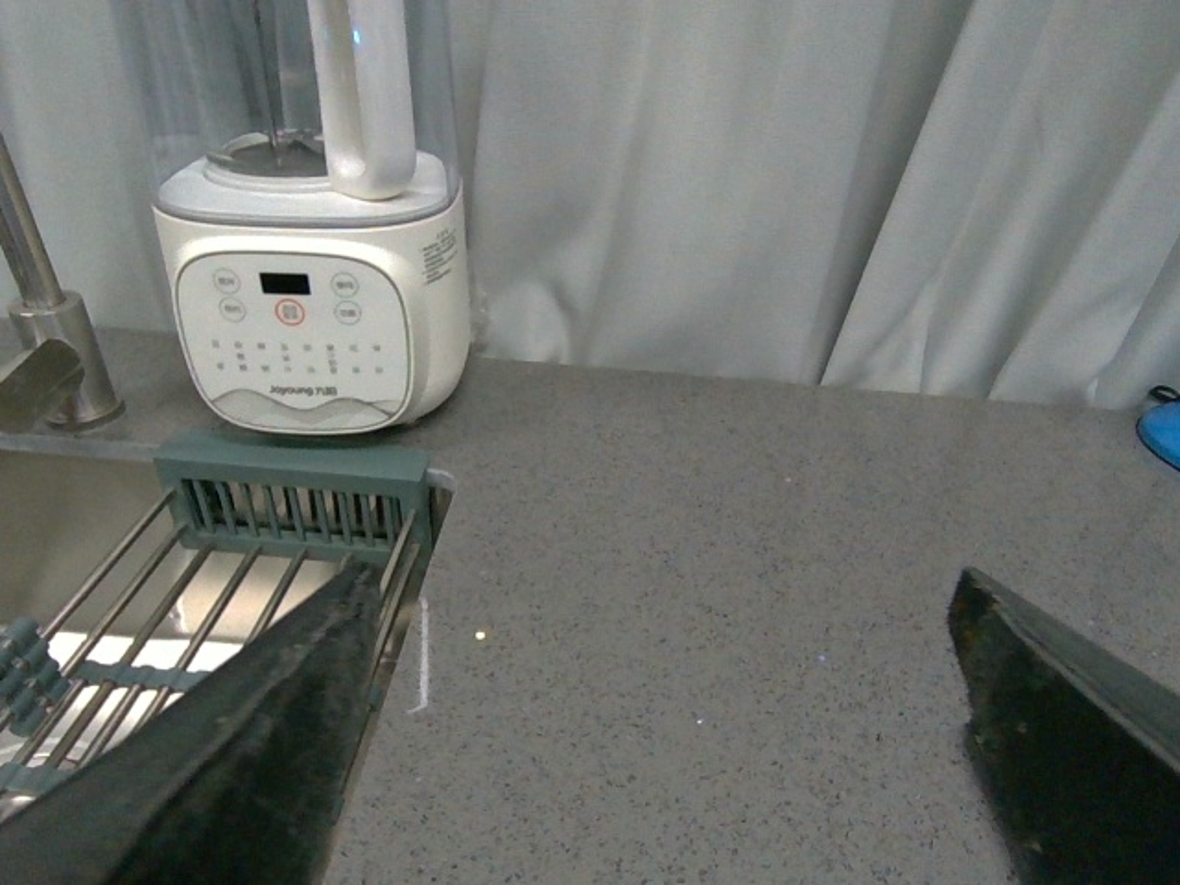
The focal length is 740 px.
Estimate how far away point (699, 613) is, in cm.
43.8
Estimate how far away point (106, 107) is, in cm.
59.0
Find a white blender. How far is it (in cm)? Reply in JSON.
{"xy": [308, 222], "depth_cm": 46.1}
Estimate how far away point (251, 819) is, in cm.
6.9
